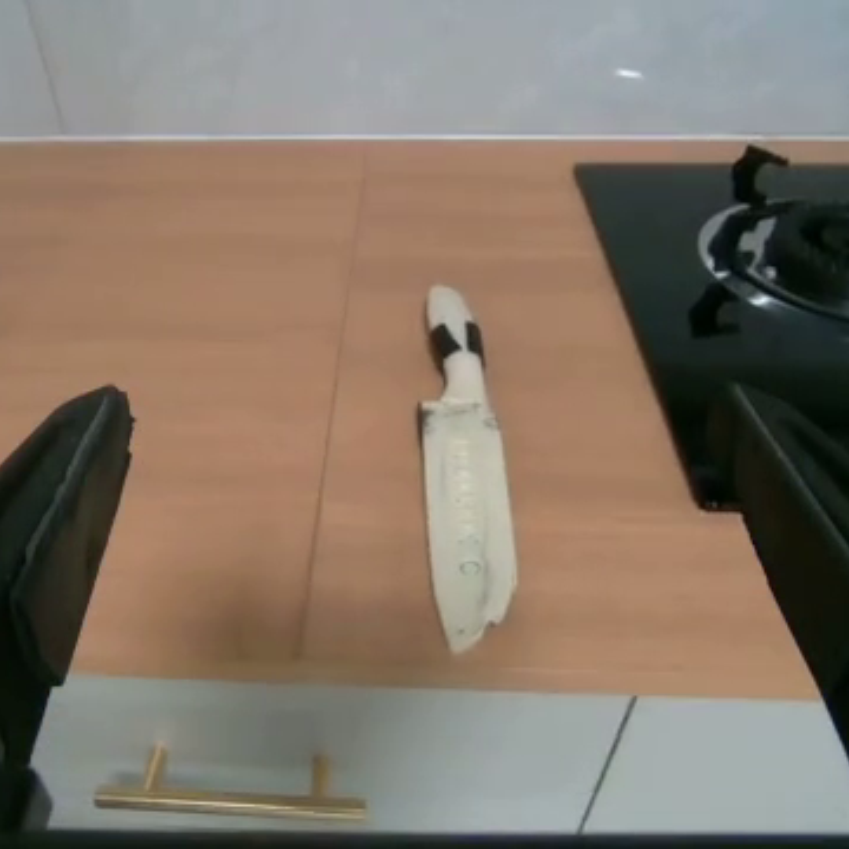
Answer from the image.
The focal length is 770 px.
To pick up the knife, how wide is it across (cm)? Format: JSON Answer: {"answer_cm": 4.2}
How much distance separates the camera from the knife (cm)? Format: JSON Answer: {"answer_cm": 38.8}
